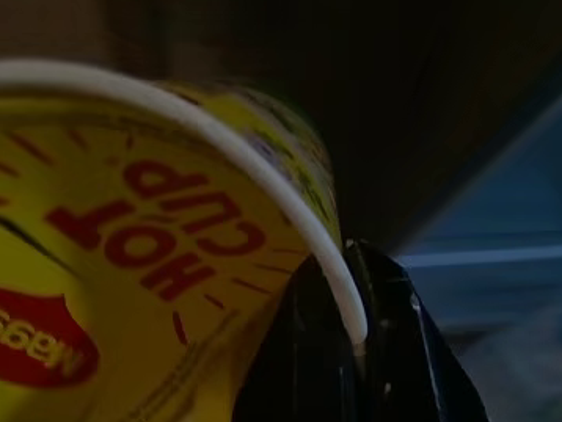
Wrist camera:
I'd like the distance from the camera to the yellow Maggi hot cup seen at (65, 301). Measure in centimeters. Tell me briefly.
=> Roughly 12.1 centimeters from the viewpoint.
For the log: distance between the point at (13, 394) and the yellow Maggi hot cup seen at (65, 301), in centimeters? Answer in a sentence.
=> My estimate is 2.1 centimeters.
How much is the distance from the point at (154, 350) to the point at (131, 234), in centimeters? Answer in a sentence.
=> It's about 2.9 centimeters.
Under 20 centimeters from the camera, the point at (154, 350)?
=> Yes
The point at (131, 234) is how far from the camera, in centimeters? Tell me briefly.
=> 11.5 centimeters or so.
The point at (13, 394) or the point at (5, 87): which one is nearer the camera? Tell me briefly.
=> The point at (5, 87), it seems.
